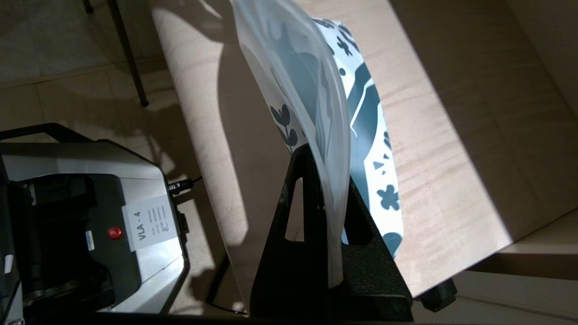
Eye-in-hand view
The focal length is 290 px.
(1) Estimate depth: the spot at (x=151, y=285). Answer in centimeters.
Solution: That's 60.7 cm.
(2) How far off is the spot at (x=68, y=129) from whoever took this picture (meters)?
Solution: Its depth is about 0.685 m.
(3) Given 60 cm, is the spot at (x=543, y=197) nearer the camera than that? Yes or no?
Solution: yes
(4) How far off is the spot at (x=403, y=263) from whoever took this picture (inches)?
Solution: I'd estimate 8.3 in.
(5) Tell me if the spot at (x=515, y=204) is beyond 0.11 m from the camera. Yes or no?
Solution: yes
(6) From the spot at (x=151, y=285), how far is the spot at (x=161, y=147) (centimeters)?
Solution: My estimate is 46.8 cm.
